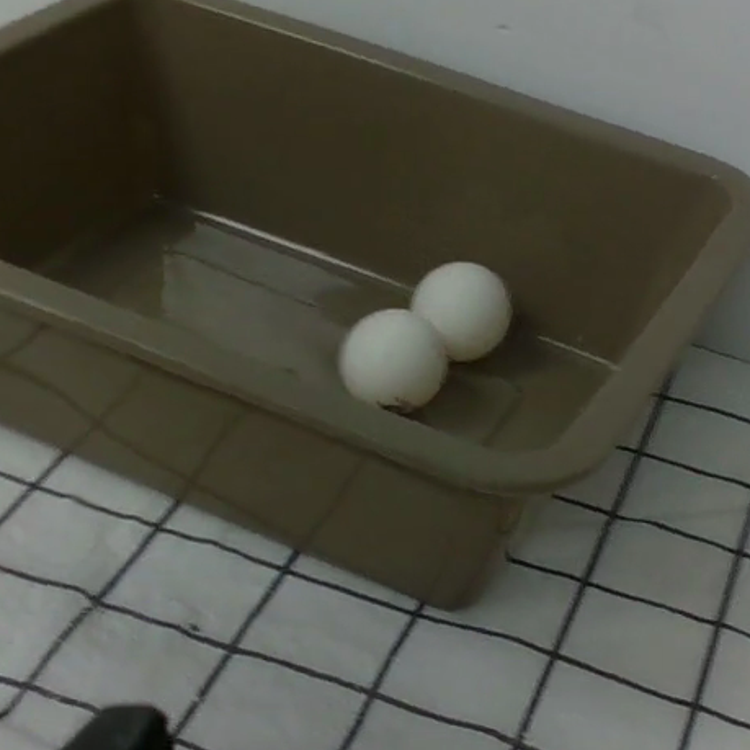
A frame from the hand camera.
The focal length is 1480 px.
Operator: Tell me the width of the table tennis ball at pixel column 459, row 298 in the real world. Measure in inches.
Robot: 1.3in
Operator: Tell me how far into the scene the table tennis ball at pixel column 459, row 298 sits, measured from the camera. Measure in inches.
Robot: 23.0in
